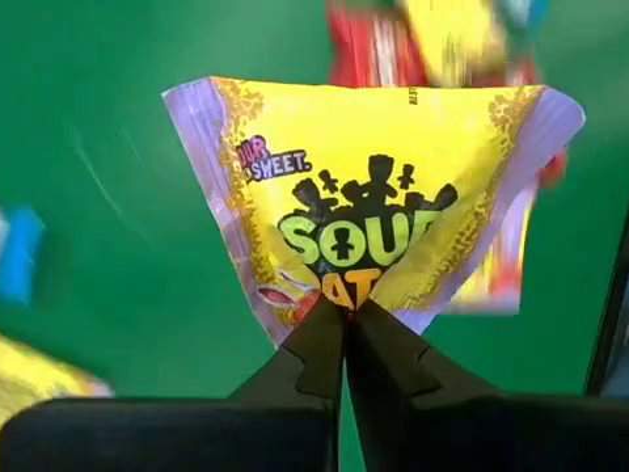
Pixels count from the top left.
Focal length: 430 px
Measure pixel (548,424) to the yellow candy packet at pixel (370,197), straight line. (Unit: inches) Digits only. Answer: 2.7
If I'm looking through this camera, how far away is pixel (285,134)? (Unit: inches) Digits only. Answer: 3.8
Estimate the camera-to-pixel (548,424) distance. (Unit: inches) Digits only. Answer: 1.4
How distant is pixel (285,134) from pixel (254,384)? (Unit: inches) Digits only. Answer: 2.3
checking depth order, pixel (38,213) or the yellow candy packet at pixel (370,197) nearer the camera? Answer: yellow candy packet at pixel (370,197)
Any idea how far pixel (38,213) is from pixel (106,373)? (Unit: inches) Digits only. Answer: 2.9
